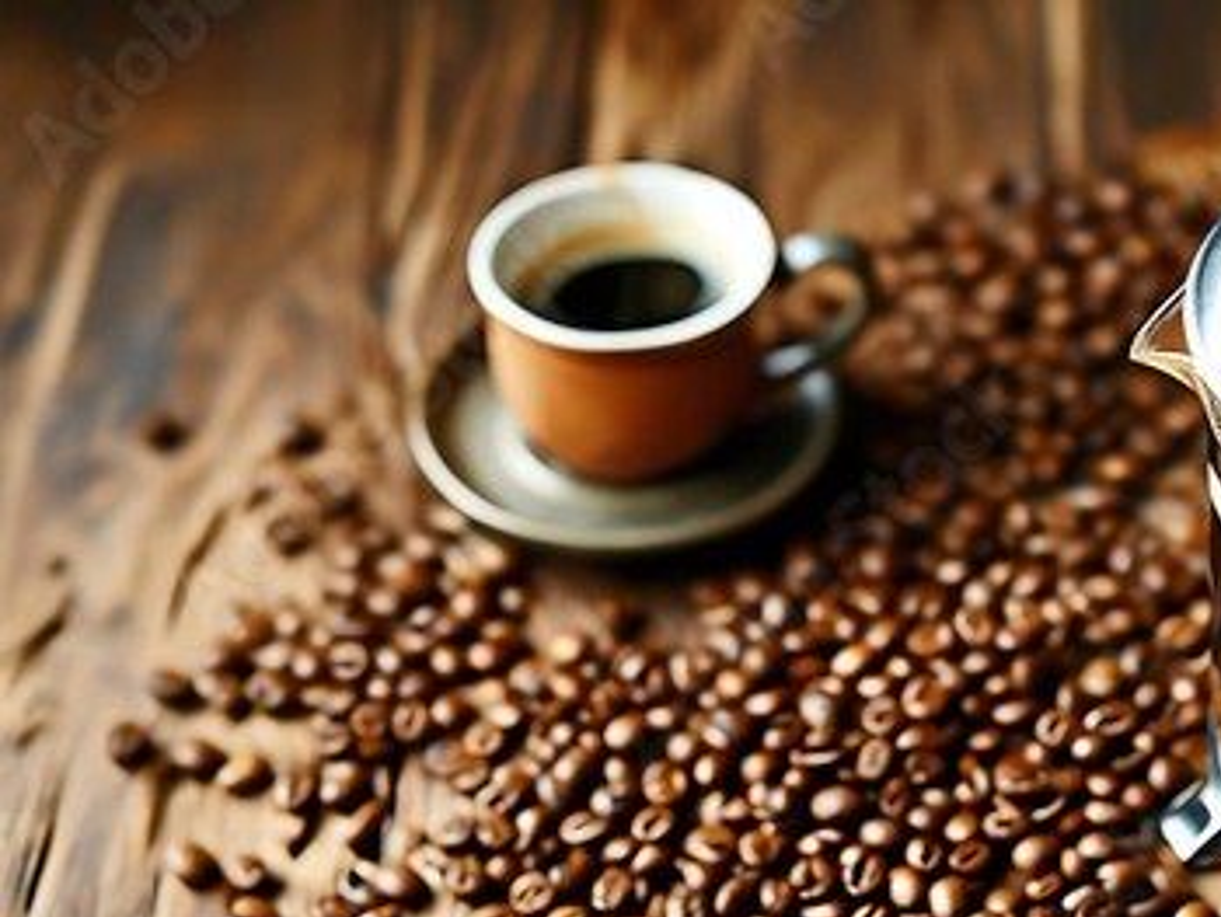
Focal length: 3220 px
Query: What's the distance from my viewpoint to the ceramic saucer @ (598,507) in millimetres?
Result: 911 mm.
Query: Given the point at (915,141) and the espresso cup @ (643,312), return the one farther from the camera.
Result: The point at (915,141).
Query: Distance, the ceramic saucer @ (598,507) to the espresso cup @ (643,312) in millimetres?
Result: 57 mm.
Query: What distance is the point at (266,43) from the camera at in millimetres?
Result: 1085 mm.
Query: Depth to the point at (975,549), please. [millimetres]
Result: 912 mm.
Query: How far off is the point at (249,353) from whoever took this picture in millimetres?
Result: 985 mm.
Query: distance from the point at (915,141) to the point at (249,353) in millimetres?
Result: 225 mm.
